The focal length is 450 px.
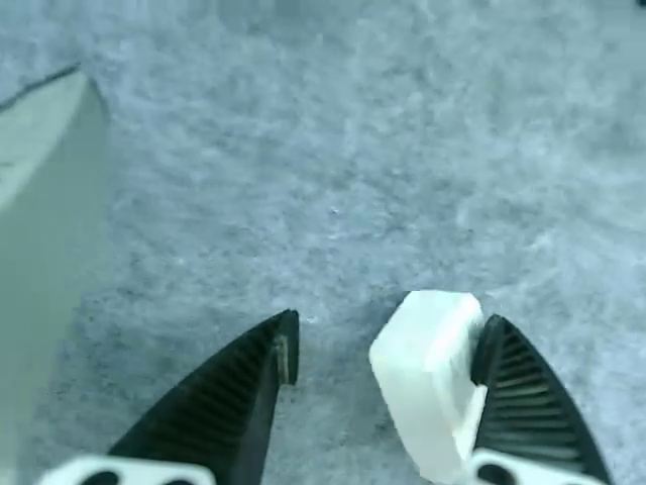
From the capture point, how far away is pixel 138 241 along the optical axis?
4.99 inches

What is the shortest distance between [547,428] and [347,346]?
0.065 meters

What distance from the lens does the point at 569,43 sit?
0.108 metres

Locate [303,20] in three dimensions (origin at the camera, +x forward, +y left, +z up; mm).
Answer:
(106, 7, 52)

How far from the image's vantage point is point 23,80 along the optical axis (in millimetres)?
111

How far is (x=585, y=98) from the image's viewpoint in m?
0.113

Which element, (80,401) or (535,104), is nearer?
(535,104)

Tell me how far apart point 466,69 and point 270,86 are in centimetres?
4.8

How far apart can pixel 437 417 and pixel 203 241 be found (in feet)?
0.251

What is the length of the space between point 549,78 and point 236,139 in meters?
0.079

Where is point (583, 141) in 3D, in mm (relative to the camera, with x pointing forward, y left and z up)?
(117, -63, 26)

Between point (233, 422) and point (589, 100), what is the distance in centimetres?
11.1

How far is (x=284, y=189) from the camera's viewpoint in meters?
0.121

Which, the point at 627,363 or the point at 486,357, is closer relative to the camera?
the point at 486,357

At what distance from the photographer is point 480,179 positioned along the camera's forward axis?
0.120 metres

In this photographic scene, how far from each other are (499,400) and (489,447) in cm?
1.3

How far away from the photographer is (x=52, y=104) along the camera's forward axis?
4.47 inches

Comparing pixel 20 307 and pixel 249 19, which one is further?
pixel 20 307

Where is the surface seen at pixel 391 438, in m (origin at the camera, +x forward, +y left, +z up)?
(0.152, -0.019, -0.065)

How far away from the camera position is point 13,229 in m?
0.125

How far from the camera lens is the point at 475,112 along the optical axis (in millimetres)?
114
